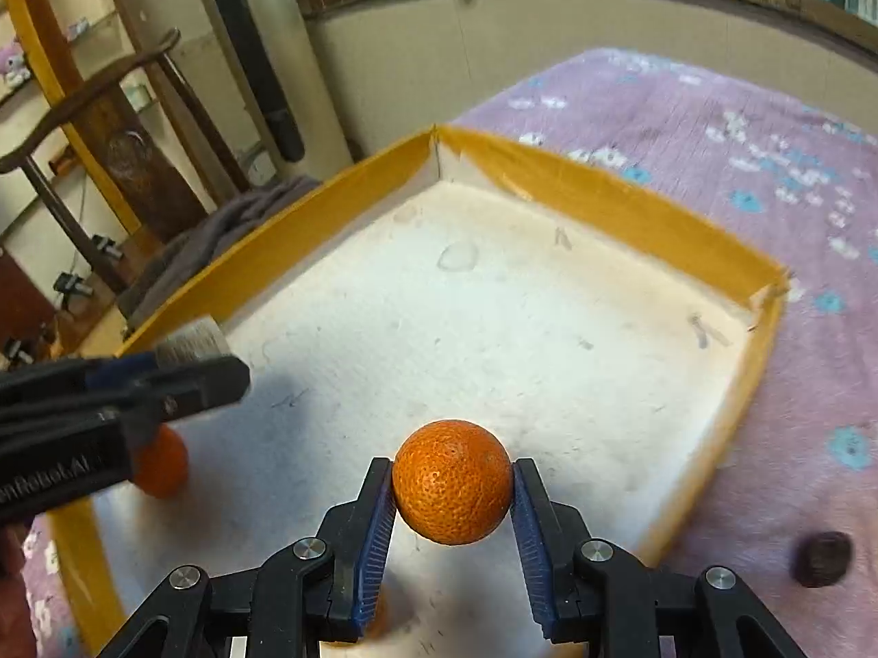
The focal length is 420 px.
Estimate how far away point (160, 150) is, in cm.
62.5
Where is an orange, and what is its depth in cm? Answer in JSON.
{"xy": [453, 471], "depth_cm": 10.2}
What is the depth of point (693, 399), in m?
0.16
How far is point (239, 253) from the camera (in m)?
0.20
